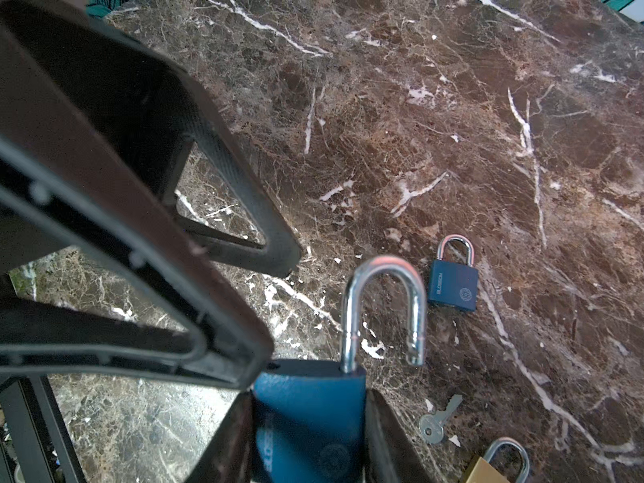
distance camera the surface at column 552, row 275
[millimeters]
251 mm.
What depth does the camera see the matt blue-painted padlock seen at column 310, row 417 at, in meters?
0.079 m.
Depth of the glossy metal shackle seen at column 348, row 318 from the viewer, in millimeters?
90 mm.
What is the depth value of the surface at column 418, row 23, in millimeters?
352 mm.
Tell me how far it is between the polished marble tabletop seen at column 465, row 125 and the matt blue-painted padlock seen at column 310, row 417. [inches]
12.5 in.
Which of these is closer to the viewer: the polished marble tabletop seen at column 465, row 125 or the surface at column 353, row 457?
The surface at column 353, row 457.
